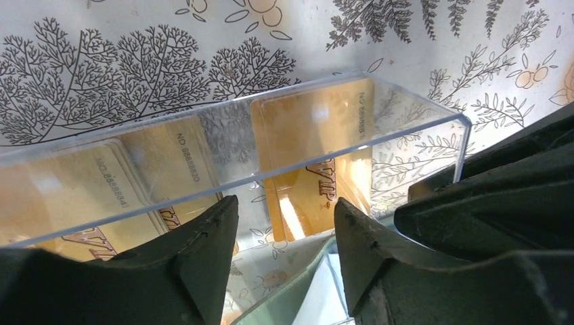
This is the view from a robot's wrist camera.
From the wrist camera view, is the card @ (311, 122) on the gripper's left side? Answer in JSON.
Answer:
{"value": false}
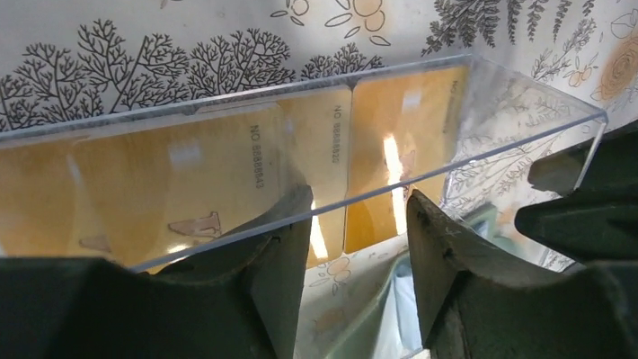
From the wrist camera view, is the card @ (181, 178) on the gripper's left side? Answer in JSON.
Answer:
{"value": true}
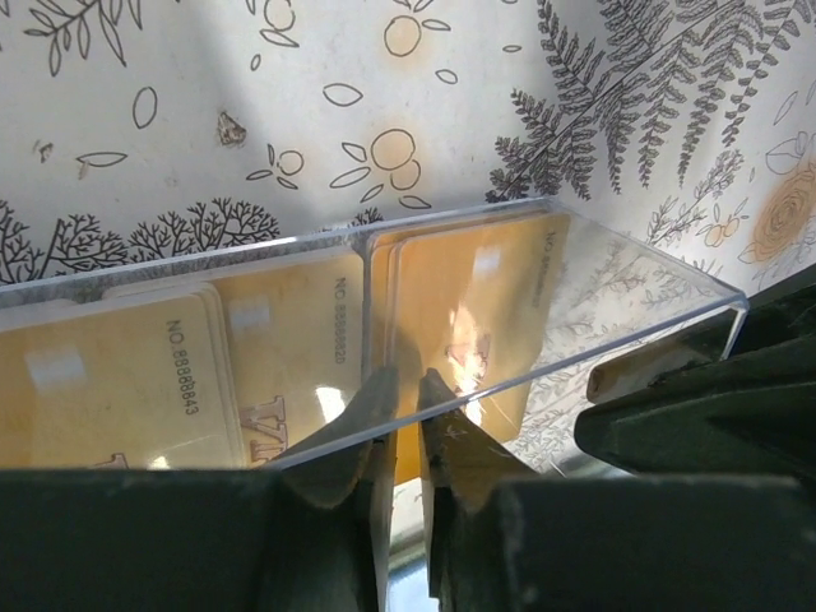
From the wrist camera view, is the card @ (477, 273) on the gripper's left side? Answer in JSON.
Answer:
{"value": false}
